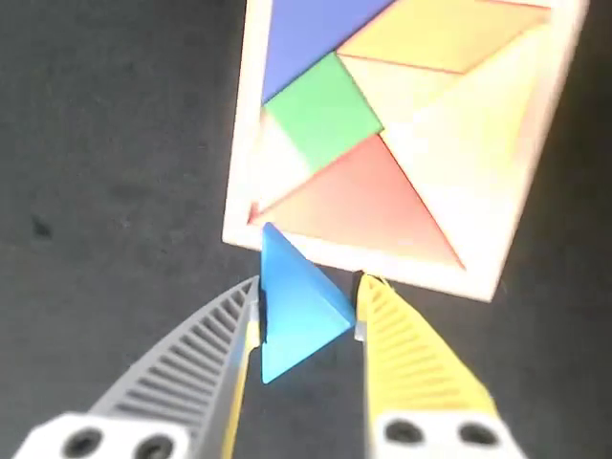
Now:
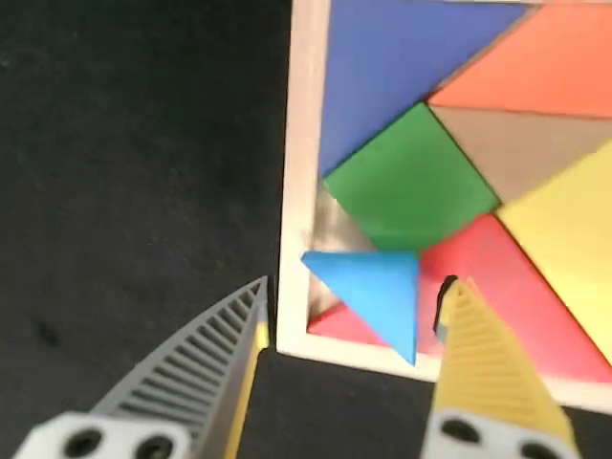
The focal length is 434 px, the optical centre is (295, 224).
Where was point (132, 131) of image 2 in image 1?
[125, 62]
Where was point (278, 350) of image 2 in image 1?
[224, 239]
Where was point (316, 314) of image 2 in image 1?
[255, 211]
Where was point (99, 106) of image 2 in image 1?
[101, 41]
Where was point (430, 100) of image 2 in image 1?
[338, 51]
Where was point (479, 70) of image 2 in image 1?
[368, 31]
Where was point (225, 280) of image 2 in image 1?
[189, 185]
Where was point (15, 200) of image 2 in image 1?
[26, 112]
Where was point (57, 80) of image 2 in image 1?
[71, 19]
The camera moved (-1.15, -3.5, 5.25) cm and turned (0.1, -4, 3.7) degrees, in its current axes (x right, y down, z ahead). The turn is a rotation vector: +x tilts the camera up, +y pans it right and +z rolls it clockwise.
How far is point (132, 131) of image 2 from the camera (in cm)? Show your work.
Match in image 1: (125, 62)
Lens distortion: small
Corrected for the turn = (125, 62) rotated by (-0.1, 4, -3.7) degrees = (149, 77)
Parallax in y = 77 - 131 = -54 px
Pixels from centre = 77 - 224 = -147 px
Depth = (focal length · move down - pixels from centre · move ahead) / parallax = (434 · (-3.5) - (-147) · 5.25) / (-54) = (-1519 - (-771.75)) / (-54) = -747.25 / (-54) = 13.8 cm
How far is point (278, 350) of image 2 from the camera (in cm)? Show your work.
Match in image 1: (224, 239)
Lens distortion: small
Corrected for the turn = (224, 239) rotated by (-0.1, 4, -3.7) degrees = (256, 243)
Parallax in y = 243 - 350 = -107 px
Pixels from centre = 243 - 224 = 19 px
Depth = (focal length · move down - pixels from centre · move ahead) / parallax = (434 · (-3.5) - 19 · 5.25) / (-107) = (-1519 - 99.75) / (-107) = -1618.75 / (-107) = 15.1 cm
